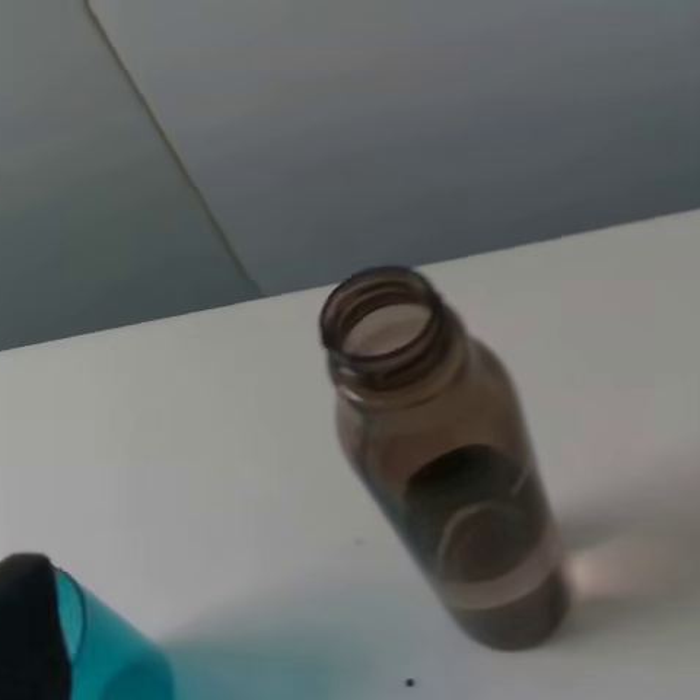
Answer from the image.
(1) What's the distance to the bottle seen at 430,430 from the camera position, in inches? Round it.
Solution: 11 inches, roughly.
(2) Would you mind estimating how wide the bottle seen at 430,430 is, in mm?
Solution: roughly 60 millimeters
